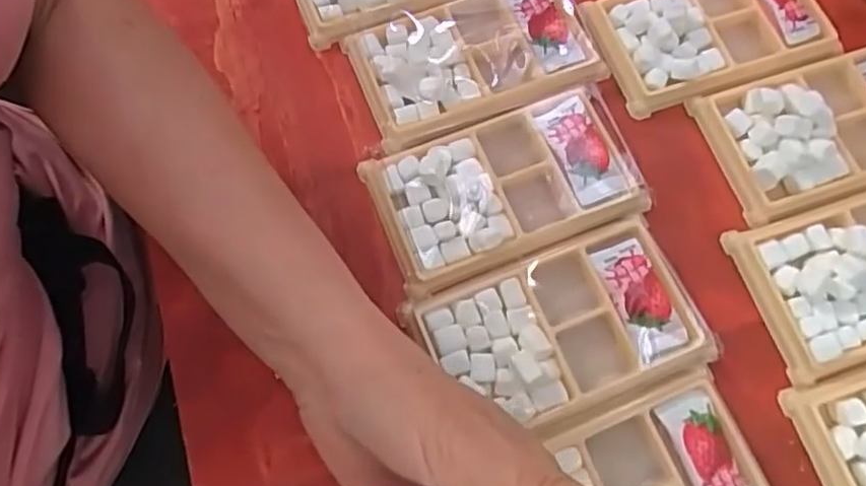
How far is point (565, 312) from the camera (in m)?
0.313
